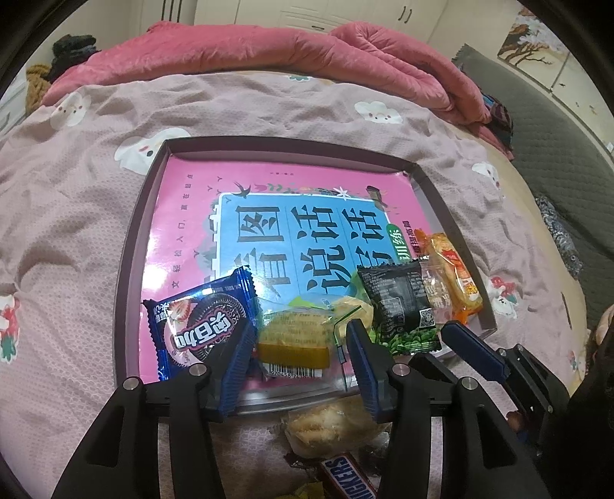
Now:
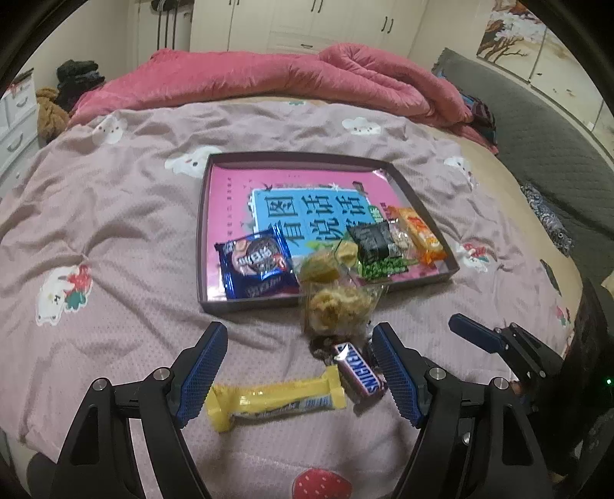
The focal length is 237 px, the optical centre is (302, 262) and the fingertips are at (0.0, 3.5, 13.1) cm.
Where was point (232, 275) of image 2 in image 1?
[166, 362]
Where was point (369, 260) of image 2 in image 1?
[389, 330]
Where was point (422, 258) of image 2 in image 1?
[457, 317]
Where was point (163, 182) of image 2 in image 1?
[100, 183]
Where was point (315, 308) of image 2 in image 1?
[295, 434]
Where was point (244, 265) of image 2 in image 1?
[183, 348]
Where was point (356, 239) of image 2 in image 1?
[372, 295]
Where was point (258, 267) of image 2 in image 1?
[207, 351]
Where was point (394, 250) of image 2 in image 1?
[428, 319]
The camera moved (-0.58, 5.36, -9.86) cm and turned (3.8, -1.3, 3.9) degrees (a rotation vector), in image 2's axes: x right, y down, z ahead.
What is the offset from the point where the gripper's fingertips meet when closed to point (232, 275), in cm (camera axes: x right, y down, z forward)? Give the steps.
Same point in image 1: (166, 362)
Lens distortion: too large to triangulate
Depth ≈ 20.1 cm
Right of the camera ≈ -6.1 cm
Down from the camera ≈ 1.1 cm
Offset = (right, down, depth) − fingertips = (-6.1, 1.1, 20.1) − (0.0, 3.5, 13.1) = (-6.1, -2.4, 7.0) cm
Between the fingers? no
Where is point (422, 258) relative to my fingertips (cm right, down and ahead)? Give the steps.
Same point in image 1: (457, 317)
Lens distortion: too large to triangulate
Depth ≈ 26.0 cm
Right of the camera ≈ 14.5 cm
Down from the camera ≈ -0.5 cm
Offset = (right, down, depth) − fingertips = (14.5, -0.5, 26.0) − (0.0, 3.5, 13.1) = (14.5, -4.0, 12.9) cm
Between the fingers? no
